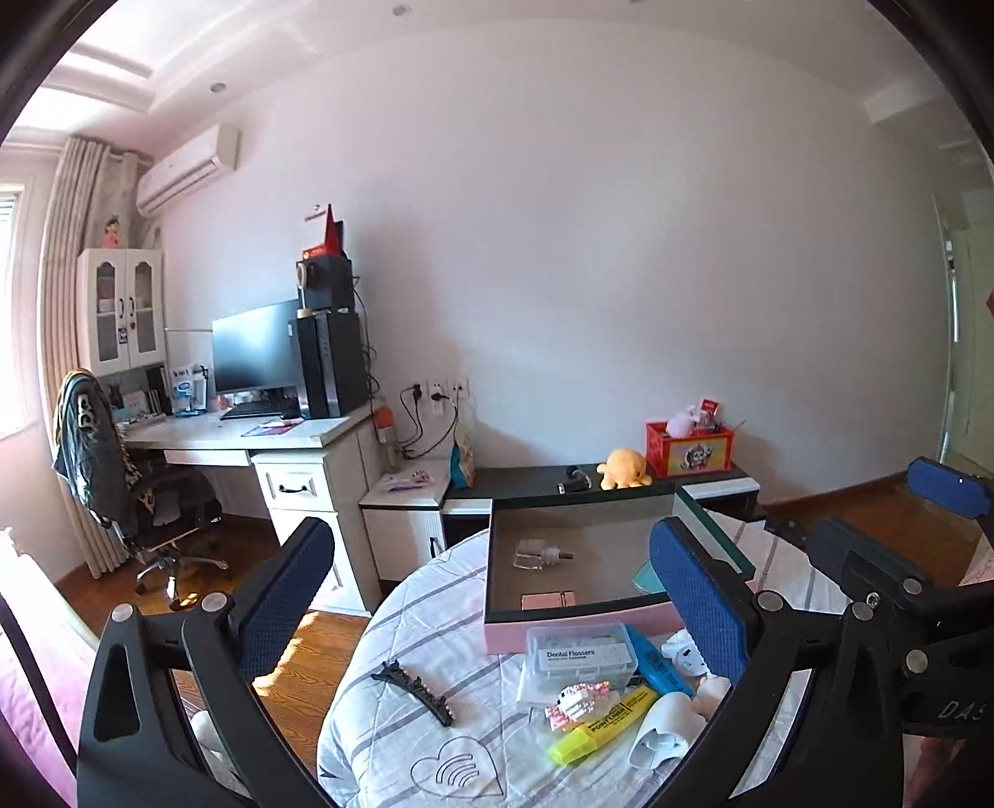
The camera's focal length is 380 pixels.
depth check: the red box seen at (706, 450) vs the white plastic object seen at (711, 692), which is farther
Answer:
the red box
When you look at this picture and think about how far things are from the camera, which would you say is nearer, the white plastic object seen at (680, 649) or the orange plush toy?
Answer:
the white plastic object
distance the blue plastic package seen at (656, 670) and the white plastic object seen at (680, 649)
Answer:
0.028 meters
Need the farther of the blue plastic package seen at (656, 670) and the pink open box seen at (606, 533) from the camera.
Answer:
the pink open box
